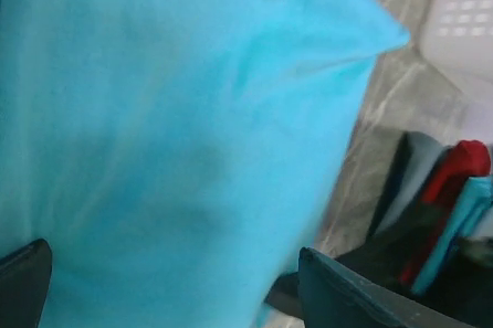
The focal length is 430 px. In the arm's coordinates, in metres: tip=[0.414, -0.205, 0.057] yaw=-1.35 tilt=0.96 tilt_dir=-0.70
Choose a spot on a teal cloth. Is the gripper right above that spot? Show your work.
Teal cloth: pixel (135, 102)
Going straight down, the gripper lands at: (112, 229)
Gap right in the image ~ 0.014 m
Gap up in the image ~ 0.047 m
Image right, in the arm's axes = (cos(yaw), sin(yaw)) = (cos(-1.35), sin(-1.35)) = (0.219, -0.976)
Image up, in the arm's axes = (-sin(yaw), cos(yaw)) = (0.976, 0.219)
Move = gap right * image right + gap up * image up = 0.014 * (0.219, -0.976) + 0.047 * (0.976, 0.219) = (0.049, -0.003) m
Goal = tip + move = (0.414, -0.205) + (0.049, -0.003) = (0.463, -0.208) m
Distance to move = sqrt(0.049**2 + (-0.003)**2) = 0.049 m
Lined up (within 0.02 m)? 0.049 >= 0.02, so no
